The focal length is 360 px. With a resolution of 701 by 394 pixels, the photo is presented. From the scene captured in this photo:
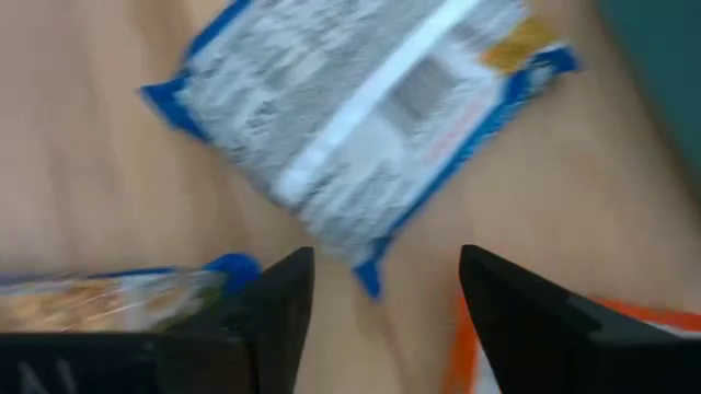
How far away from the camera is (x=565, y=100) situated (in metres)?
0.16

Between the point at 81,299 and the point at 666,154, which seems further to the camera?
the point at 666,154

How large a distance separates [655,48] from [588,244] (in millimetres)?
83

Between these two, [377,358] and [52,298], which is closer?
[52,298]

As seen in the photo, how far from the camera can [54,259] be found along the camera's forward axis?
0.15 metres

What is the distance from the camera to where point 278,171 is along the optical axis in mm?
115

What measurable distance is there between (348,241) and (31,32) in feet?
0.56

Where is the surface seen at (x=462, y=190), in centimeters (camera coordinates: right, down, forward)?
(4.8, -0.3, 15.3)

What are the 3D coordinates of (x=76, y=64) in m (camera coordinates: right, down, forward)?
(-0.122, -0.059, 0.154)

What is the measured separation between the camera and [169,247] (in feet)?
0.49

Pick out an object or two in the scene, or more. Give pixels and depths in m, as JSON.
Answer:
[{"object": "blue-and-white noodle packet", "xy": [351, 120], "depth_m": 0.114}]

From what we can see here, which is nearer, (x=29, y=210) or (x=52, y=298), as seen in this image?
(x=52, y=298)

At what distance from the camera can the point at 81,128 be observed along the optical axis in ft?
0.50

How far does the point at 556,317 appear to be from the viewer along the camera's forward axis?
0.206 ft

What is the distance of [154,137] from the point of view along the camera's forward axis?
152 mm

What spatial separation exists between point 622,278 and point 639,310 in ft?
0.04

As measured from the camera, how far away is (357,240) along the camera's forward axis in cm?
11.9

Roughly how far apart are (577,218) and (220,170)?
0.513 ft
